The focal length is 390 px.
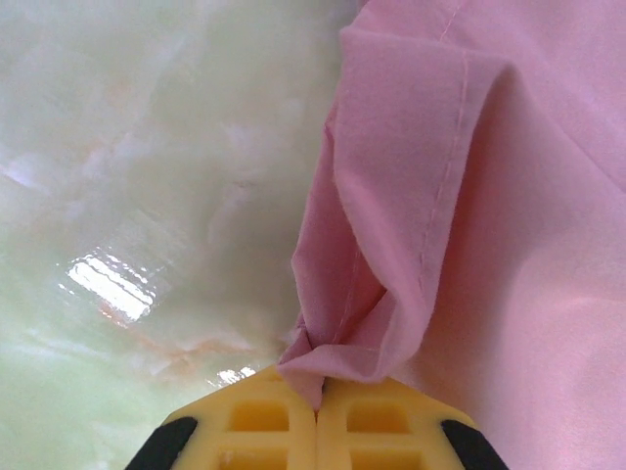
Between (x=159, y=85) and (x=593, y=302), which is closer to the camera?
(x=159, y=85)

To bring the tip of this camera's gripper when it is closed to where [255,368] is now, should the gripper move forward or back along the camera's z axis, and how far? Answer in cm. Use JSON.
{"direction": "forward", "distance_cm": 1.9}

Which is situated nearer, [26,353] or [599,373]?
[26,353]

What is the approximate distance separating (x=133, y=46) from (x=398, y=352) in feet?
0.32

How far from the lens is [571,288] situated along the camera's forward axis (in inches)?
4.63

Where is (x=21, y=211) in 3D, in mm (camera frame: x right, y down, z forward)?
(-76, -6, 99)

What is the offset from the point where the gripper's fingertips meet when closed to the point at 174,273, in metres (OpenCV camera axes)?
(-0.040, -0.019, 0.011)

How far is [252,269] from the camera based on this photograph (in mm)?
110

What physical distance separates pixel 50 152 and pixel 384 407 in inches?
3.94

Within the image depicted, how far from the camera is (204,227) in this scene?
10.6 cm

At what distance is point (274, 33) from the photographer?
101 mm

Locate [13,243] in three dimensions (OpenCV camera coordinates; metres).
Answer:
(-0.079, 0.002, 0.100)

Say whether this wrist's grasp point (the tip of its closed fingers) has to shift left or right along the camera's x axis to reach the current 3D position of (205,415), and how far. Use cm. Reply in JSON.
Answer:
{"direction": "left", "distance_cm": 1.9}

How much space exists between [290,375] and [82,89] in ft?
0.28

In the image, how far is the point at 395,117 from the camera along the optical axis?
3.68 inches

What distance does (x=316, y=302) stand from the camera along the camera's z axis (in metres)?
0.10

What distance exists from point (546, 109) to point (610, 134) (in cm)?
2.2

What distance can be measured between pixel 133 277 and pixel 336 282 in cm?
5.6

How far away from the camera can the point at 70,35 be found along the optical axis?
94 mm

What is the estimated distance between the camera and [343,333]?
0.308 ft

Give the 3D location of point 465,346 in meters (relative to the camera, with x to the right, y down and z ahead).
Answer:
(0.047, 0.034, 0.118)

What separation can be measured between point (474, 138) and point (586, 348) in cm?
7.9

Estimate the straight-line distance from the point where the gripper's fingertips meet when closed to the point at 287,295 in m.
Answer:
0.02

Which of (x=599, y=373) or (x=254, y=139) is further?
(x=599, y=373)

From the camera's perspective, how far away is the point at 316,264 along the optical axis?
0.10 metres
